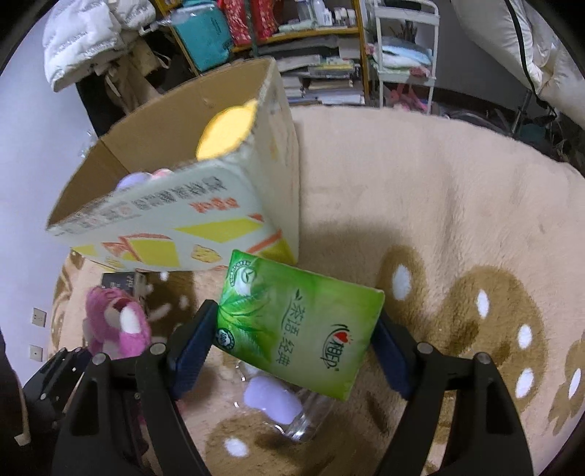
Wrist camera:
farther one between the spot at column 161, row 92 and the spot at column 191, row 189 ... The spot at column 161, row 92.
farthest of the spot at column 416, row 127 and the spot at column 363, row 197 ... The spot at column 416, row 127.
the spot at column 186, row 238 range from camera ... 13.5 centimeters.
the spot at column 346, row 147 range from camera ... 22.8 centimeters.
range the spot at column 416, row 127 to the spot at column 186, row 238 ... 28.2 centimeters.
